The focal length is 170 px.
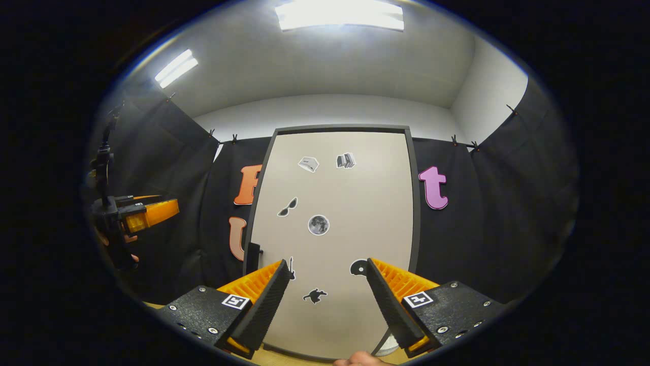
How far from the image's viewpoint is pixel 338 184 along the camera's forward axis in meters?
0.449

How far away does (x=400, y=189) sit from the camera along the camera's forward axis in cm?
41.0

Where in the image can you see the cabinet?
(335,239)

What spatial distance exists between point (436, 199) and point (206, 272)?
148.8 centimetres

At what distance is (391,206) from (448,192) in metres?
0.609

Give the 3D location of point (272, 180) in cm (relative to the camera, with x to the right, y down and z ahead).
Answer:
(-16.2, -2.2, 47.7)

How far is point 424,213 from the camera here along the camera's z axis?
0.712 m

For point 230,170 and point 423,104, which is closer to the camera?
point 230,170

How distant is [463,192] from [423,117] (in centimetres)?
147.5

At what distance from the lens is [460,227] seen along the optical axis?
0.628 meters

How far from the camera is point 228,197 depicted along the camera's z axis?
37.44 inches

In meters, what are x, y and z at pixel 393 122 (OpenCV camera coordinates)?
(0.776, -0.845, 1.654)

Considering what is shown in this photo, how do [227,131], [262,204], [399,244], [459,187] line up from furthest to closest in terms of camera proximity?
[227,131] > [459,187] > [262,204] > [399,244]

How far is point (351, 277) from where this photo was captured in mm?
339

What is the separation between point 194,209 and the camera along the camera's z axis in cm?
88.1

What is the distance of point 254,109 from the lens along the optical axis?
79.89 inches

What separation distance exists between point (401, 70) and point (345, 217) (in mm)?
1845

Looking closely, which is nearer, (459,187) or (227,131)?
(459,187)
